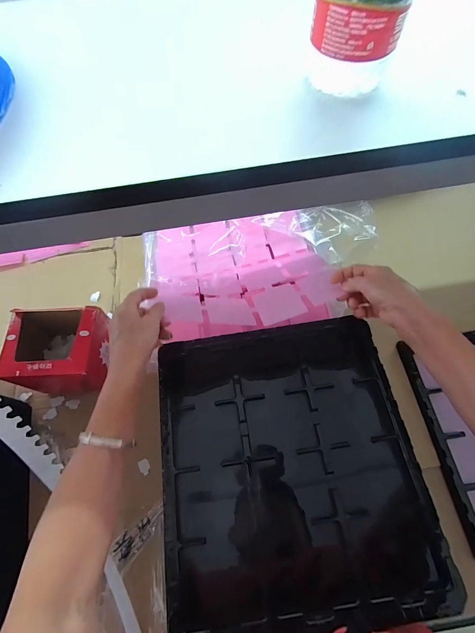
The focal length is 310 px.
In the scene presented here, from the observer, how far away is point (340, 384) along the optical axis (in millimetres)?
467

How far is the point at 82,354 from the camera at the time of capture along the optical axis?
1.677ft

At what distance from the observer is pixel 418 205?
40.62 inches

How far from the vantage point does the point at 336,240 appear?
0.63m

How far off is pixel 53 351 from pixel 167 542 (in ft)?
1.45

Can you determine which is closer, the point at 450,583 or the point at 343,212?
the point at 450,583

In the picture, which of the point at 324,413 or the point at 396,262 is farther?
the point at 396,262

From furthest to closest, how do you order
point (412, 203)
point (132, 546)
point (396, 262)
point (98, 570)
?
point (396, 262) → point (412, 203) → point (132, 546) → point (98, 570)

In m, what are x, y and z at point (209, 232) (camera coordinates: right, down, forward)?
(-0.062, -0.186, 0.684)

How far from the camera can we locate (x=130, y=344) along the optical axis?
369mm

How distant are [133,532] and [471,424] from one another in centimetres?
52.8

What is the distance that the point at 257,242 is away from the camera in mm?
665

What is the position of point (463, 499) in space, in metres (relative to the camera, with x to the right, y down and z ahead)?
(0.372, 0.301, 0.508)

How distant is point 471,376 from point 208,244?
51.5cm

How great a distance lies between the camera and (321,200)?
1.31 m

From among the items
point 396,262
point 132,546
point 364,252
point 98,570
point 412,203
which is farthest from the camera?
point 396,262

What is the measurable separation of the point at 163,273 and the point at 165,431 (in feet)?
1.07

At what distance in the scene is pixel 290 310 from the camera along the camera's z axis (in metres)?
0.49

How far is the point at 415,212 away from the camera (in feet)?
3.43

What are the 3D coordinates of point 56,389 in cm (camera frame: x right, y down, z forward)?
(-36.8, 14.9, 62.5)

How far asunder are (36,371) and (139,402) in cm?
18.1

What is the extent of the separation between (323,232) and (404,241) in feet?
2.10

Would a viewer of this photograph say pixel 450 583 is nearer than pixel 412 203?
Yes
